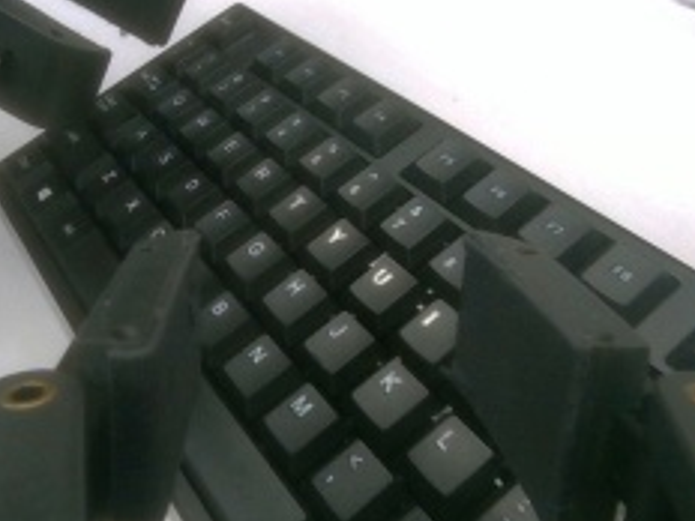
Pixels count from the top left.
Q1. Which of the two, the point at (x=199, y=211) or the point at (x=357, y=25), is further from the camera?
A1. The point at (x=357, y=25)

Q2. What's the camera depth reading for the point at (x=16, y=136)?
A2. 27.3 cm

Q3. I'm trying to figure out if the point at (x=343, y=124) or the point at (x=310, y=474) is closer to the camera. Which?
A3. The point at (x=310, y=474)

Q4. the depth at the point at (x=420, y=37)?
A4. 26.6 cm

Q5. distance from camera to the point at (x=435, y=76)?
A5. 25.0 cm

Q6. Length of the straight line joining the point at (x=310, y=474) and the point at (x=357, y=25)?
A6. 19.9 cm

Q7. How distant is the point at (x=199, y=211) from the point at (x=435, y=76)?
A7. 10.9 cm

